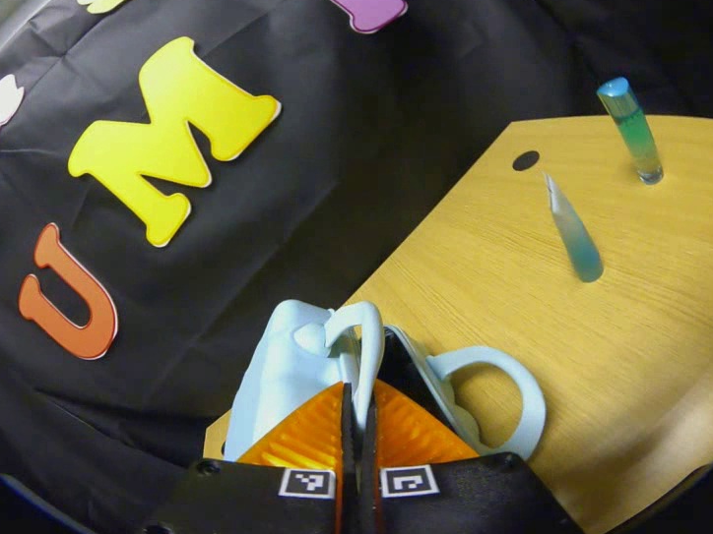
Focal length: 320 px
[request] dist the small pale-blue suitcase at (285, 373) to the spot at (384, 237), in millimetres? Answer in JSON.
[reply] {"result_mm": 428}
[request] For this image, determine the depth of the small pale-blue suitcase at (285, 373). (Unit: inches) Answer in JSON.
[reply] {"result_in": 5.9}
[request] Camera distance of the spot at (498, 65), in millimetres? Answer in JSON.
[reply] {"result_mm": 450}
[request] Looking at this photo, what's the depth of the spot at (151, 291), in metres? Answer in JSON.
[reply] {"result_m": 0.495}
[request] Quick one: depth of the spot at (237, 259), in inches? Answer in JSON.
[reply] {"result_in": 19.8}
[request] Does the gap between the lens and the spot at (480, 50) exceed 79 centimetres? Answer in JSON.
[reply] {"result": false}
